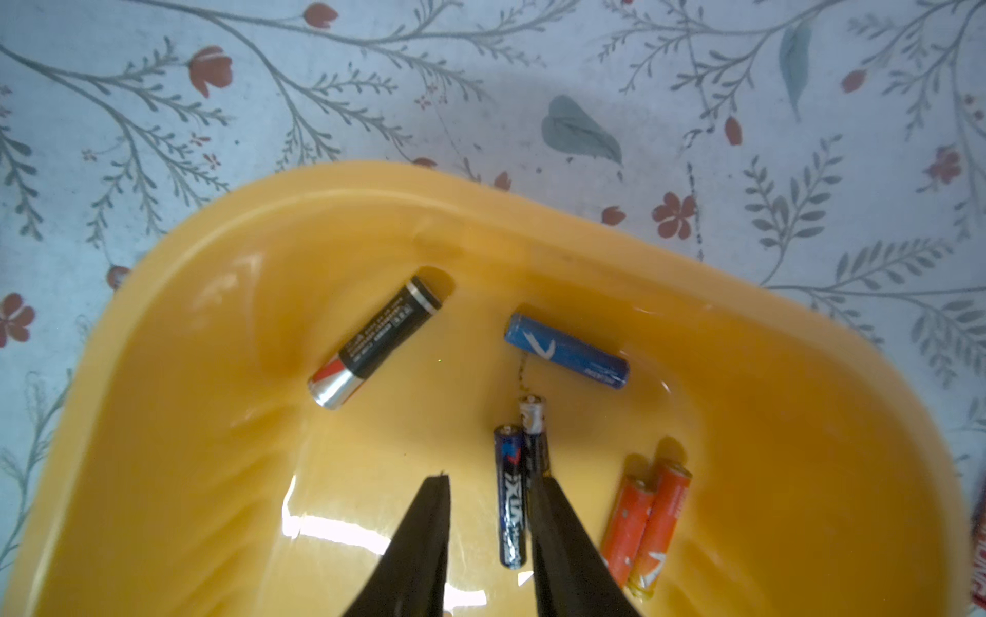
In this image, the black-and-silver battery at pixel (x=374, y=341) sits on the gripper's left.
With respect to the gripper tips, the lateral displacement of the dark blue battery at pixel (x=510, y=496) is 7 millimeters to the right.
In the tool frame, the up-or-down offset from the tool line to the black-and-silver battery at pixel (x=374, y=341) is 27 millimeters up.
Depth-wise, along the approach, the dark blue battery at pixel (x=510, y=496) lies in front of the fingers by 14 millimeters.
